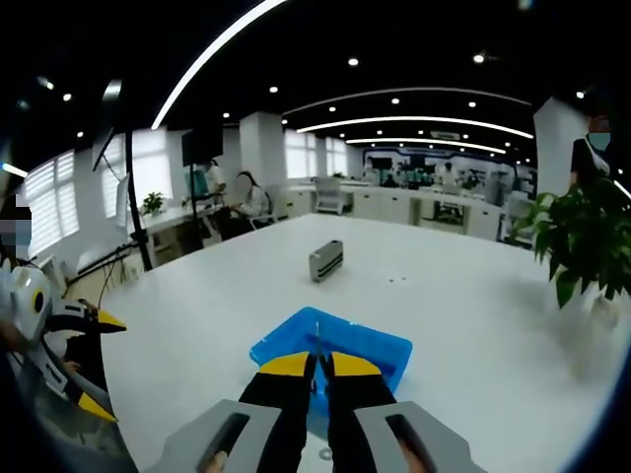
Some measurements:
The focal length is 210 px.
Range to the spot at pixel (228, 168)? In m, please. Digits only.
4.267
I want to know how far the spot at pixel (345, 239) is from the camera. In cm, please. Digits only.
76.5
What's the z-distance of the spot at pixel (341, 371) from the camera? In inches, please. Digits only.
3.2
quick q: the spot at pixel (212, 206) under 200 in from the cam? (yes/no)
Yes
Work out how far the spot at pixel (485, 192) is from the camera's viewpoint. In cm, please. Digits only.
226.5
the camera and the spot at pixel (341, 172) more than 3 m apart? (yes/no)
Yes
